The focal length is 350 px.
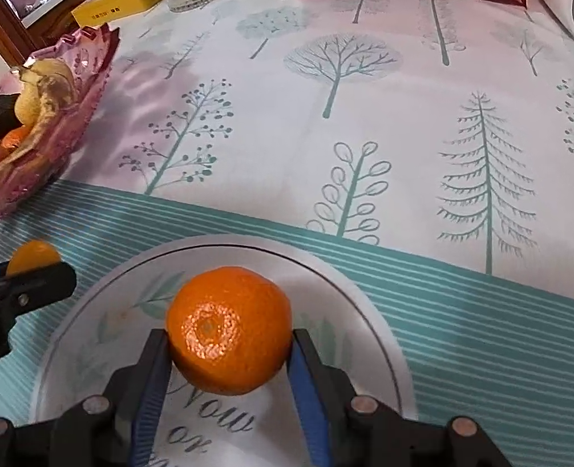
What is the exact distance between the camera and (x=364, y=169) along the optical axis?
0.653 feet

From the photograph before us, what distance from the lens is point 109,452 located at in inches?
2.34

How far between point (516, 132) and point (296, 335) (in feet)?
0.675

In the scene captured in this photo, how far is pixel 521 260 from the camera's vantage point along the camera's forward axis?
0.153m

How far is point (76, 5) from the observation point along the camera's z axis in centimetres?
106.8

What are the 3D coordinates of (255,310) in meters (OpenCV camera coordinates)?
(-0.010, 0.025, 0.109)

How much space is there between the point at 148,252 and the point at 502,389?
0.661ft

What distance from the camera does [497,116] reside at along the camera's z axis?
207 millimetres

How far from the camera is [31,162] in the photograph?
0.168 metres

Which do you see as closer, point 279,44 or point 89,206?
point 89,206

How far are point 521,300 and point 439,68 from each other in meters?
0.192

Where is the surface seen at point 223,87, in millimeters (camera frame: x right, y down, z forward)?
(-49, -122, 269)

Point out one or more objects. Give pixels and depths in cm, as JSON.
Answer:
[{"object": "mandarin", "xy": [228, 331], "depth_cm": 10.4}]

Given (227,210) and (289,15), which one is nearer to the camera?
(227,210)

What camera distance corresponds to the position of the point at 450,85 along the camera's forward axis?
22.9 cm

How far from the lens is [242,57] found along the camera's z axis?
0.292 meters

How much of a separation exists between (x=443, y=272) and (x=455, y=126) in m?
0.107

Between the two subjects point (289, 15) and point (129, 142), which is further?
point (289, 15)
